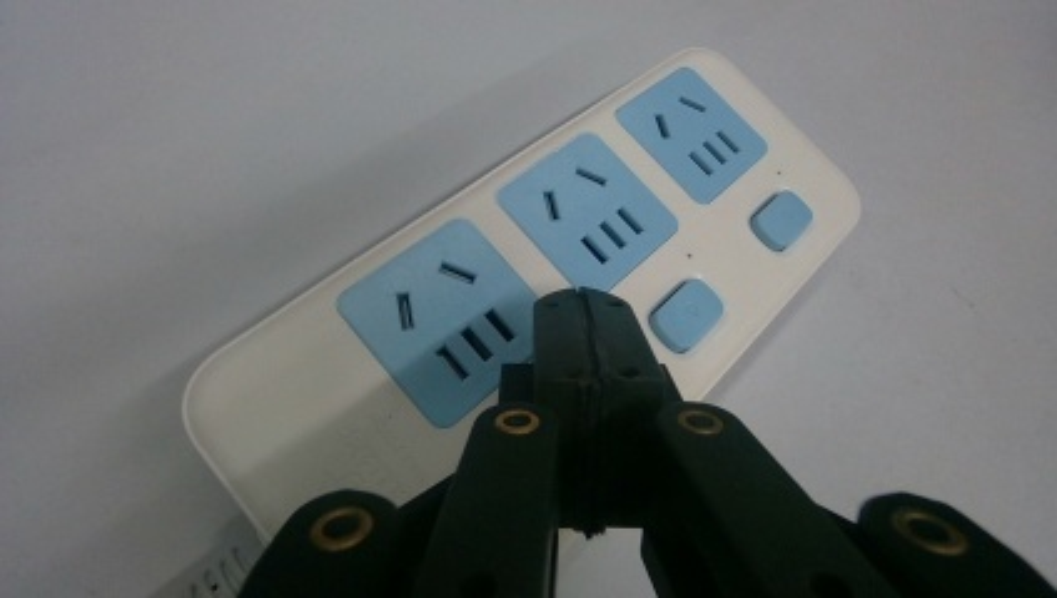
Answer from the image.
Query: i wonder if the small blue button at (689,312) is wider than 3 cm
Result: No
Query: Report the point-to-point distance between the power strip at (676,205) and the small blue button at (689,312).
Result: That's roughly 2.9 cm.
